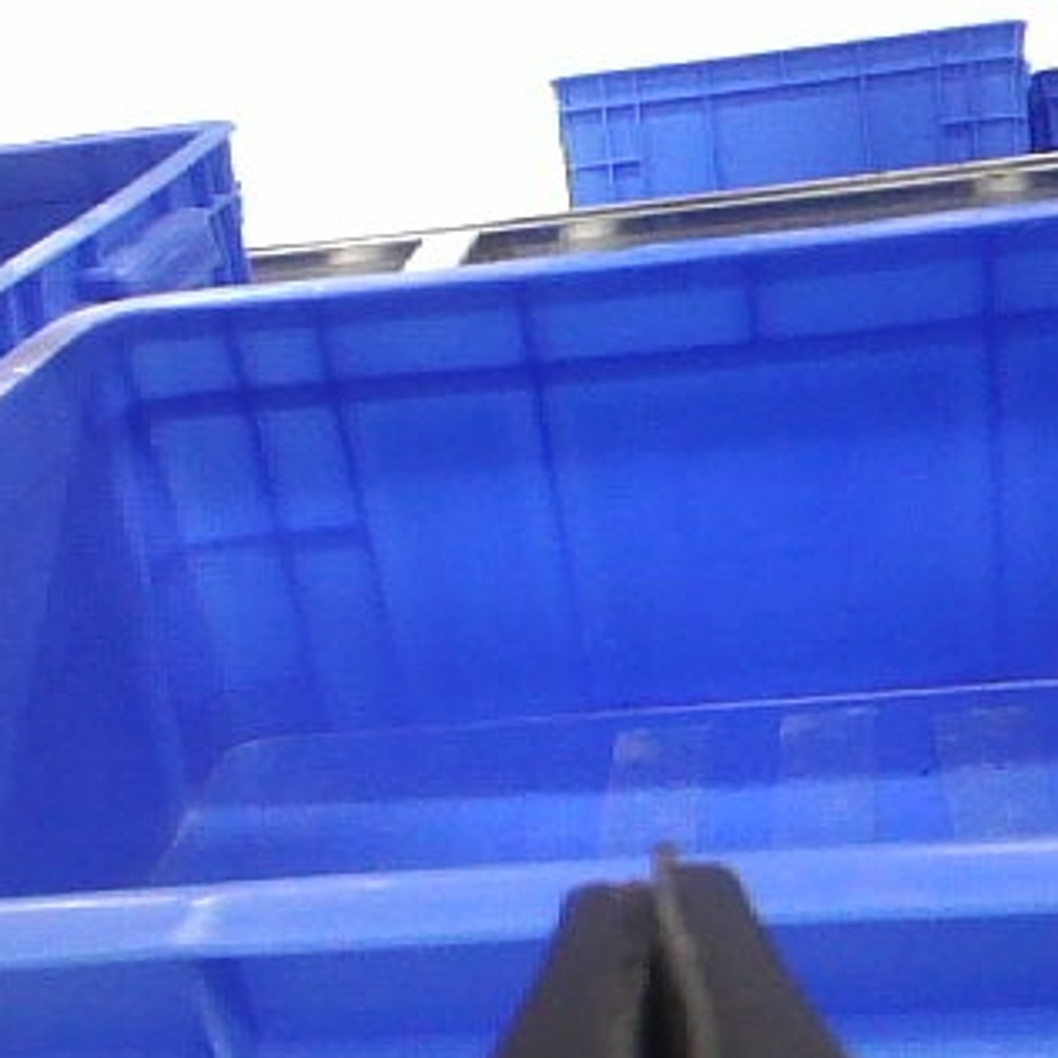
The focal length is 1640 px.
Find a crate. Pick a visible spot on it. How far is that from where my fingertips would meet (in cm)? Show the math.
Where the fingertips would meet: pixel (654, 995), depth ~ 11.7 cm
Crate: pixel (919, 98), depth ~ 139.0 cm
Forward = object depth - fingertip depth = 139.0 - 11.7 = 127.3 cm
Right of the fingertips ~ 23.1 cm
Down from the fingertips ~ -41.4 cm
Total distance = sqrt(forward**2 + right**2 + down**2) = sqrt(127.3**2 + 23.1**2 + (-41.4)**2) = 135.8 cm
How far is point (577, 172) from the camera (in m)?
1.44
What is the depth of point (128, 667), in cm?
50.1
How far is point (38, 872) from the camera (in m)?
0.44
